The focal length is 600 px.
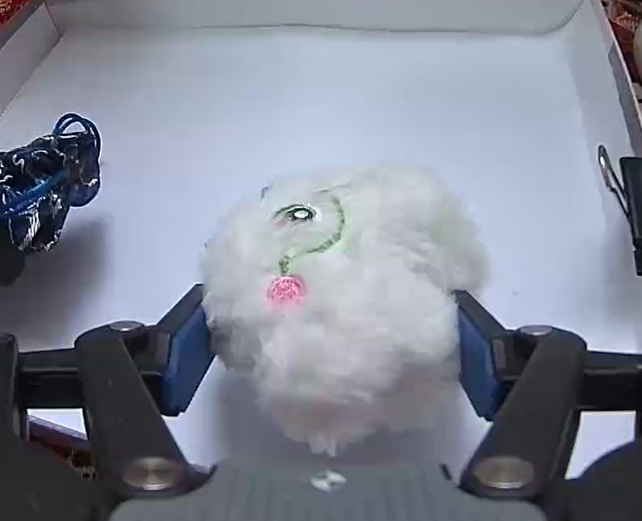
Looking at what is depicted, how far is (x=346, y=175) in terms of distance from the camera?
5.88 inches

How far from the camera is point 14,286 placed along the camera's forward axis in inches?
8.44

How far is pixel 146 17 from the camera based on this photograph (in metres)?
0.30

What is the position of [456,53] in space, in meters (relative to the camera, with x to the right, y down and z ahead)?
(0.063, -0.095, 0.263)

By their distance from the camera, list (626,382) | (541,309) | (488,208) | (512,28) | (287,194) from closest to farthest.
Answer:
(626,382)
(287,194)
(541,309)
(488,208)
(512,28)

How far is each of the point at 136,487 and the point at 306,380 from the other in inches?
2.45

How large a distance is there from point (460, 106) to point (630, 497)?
0.692 ft

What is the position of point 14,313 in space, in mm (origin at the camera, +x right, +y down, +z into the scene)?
(-114, 24, 207)

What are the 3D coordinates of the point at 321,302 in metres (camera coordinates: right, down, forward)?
(0.000, 0.009, 0.123)

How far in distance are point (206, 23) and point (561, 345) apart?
265 mm

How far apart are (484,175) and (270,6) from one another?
144 millimetres

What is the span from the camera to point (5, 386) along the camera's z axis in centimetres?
7.6

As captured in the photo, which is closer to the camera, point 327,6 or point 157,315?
point 157,315

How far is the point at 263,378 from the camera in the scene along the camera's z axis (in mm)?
121

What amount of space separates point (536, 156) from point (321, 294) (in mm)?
133

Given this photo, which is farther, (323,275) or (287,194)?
(287,194)

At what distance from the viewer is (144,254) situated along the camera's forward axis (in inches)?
8.58

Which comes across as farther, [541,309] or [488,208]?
[488,208]

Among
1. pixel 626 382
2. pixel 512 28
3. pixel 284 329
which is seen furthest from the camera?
pixel 512 28

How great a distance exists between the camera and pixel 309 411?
12.1 centimetres

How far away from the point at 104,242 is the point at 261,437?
0.10 meters

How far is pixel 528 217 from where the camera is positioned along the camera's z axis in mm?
204

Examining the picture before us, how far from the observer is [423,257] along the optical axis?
5.26 inches
